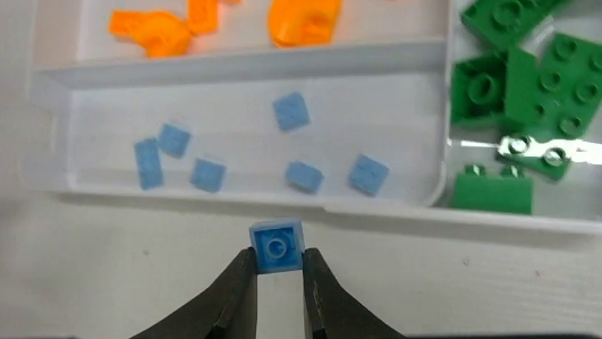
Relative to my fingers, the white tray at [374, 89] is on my right.
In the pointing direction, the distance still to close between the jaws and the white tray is 12.2 centimeters.
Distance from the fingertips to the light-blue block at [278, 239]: 0.8 centimeters.
